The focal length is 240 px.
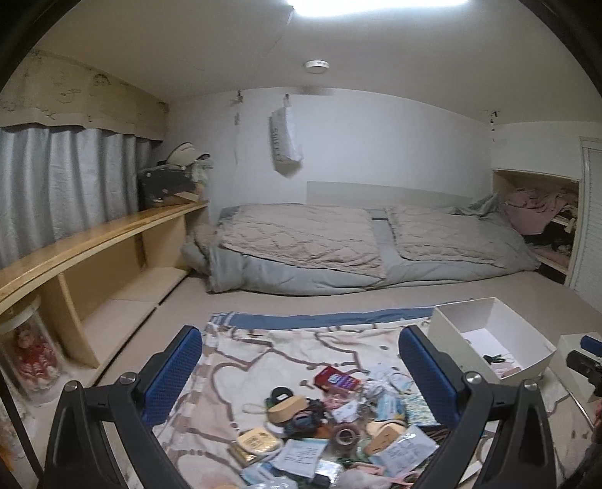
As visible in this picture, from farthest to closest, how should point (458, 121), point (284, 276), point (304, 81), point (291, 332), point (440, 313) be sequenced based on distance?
1. point (458, 121)
2. point (304, 81)
3. point (284, 276)
4. point (291, 332)
5. point (440, 313)

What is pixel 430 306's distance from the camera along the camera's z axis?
0.769 m

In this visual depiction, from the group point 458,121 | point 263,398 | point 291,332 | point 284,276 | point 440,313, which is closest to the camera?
point 263,398

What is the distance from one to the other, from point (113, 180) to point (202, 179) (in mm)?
449

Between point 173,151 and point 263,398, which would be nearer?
point 263,398

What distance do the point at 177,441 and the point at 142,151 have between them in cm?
131.2

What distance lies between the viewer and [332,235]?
3.402ft

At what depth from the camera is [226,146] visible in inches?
46.92

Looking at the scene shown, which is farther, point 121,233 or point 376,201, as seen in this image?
point 376,201

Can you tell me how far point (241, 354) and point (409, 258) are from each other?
0.829m

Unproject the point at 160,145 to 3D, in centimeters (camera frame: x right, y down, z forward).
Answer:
(-83.9, -61.1, 115.6)

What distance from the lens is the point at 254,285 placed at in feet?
2.938

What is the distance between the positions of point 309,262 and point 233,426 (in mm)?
692

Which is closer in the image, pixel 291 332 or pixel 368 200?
pixel 291 332

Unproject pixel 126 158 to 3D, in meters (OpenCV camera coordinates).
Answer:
(-0.829, -0.433, 0.854)

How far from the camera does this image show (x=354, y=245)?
1008 millimetres

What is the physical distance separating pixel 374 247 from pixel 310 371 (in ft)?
2.170

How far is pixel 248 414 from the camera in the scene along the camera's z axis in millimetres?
360

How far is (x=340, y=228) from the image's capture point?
3.555ft

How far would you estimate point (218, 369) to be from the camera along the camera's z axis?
1.498ft

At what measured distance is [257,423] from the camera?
0.342m

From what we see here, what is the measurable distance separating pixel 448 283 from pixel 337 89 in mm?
1177

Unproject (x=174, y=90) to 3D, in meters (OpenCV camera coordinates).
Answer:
(-0.668, -0.844, 0.938)
